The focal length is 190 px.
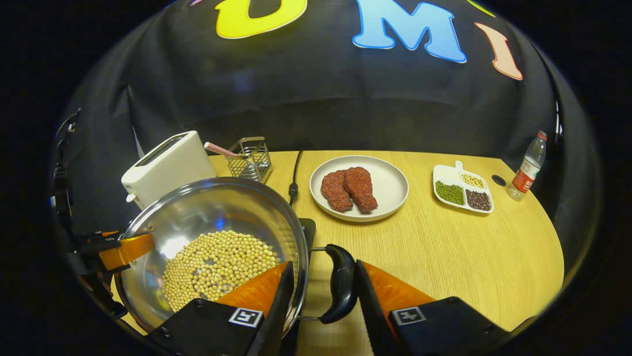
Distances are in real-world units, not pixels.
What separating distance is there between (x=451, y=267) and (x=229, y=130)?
704mm

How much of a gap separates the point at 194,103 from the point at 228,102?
0.445ft

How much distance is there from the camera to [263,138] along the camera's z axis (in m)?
0.418

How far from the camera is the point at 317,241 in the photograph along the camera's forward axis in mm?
288

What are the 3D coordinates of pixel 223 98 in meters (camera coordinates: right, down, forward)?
(-0.300, -0.293, 0.490)

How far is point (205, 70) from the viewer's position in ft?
1.382

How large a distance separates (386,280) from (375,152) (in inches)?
18.87

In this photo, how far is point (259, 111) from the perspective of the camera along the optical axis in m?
0.525

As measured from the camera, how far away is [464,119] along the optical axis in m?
0.425

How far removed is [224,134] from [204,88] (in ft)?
0.662

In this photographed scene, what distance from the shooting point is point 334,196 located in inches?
13.54

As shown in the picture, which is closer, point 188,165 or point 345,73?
point 188,165

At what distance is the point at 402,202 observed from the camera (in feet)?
1.001

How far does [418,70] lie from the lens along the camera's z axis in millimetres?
378

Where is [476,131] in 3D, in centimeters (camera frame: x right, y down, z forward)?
(54.3, -19.3, 43.2)

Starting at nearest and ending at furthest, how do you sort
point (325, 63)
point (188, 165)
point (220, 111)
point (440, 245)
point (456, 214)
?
point (440, 245), point (456, 214), point (188, 165), point (325, 63), point (220, 111)

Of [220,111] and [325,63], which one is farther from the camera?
[220,111]
